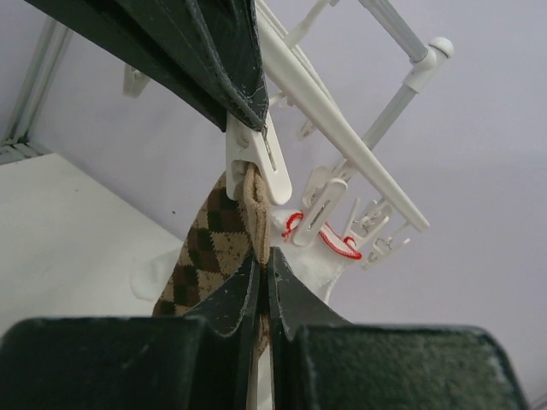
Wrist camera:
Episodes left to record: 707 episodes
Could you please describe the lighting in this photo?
Dim, soft and even
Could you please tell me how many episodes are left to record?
There are 707 episodes left to record.
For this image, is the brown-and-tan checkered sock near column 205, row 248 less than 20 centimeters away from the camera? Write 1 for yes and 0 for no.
1
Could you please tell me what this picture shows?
A black gripper is at a white clip on a white plastic drying hanger, with a brown-and-tan checkered cloth item hanging below it and a white item with red trim behind.
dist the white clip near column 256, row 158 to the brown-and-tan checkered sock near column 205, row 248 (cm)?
5.8 centimeters.
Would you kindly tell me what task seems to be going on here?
Handling laundry on a clip hanger
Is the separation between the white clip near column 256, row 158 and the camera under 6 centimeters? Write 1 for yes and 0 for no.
0
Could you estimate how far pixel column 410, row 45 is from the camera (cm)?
36.3 centimeters.
